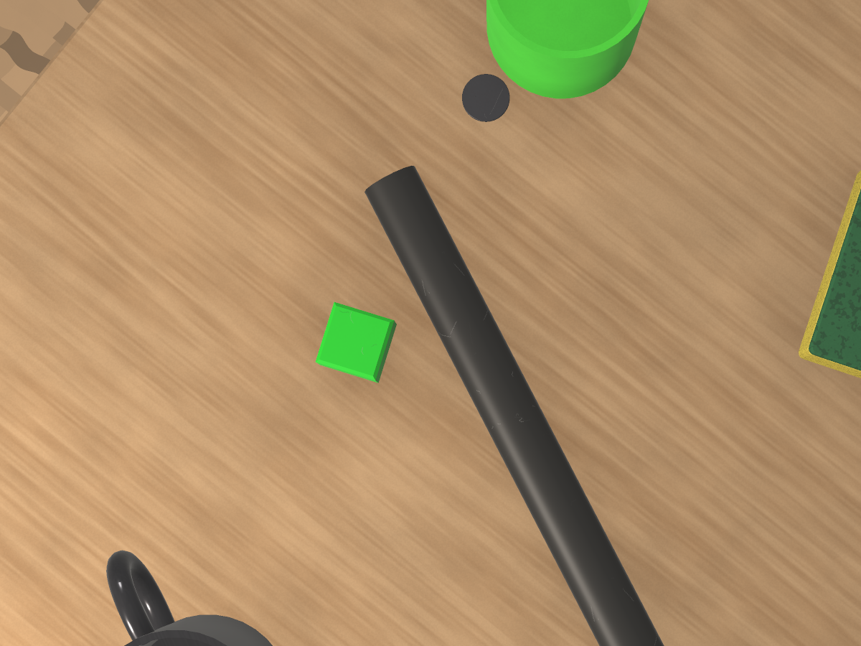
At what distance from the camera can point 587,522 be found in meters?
0.911

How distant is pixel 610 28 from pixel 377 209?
0.134 metres

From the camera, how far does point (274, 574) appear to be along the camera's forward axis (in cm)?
93.6

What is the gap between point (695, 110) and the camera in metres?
0.946

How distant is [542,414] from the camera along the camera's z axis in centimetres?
92.1

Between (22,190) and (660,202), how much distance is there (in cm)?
28.7

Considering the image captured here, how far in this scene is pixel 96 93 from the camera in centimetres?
95.5

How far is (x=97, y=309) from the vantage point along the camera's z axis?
94.8cm

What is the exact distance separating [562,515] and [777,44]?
23.3 cm

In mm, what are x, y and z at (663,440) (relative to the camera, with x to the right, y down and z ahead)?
(103, 52, 936)

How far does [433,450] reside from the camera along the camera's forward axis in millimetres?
938

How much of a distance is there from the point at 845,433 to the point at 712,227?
10.9cm

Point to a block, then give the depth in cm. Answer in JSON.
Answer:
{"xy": [356, 342], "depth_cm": 91.5}

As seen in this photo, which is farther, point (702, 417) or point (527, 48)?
point (702, 417)

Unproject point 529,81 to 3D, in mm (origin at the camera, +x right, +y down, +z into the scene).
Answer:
(44, -106, 926)

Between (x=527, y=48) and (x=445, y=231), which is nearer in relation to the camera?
(x=527, y=48)

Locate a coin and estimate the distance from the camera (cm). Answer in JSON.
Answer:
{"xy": [486, 97], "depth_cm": 94.7}

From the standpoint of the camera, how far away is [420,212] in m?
0.922
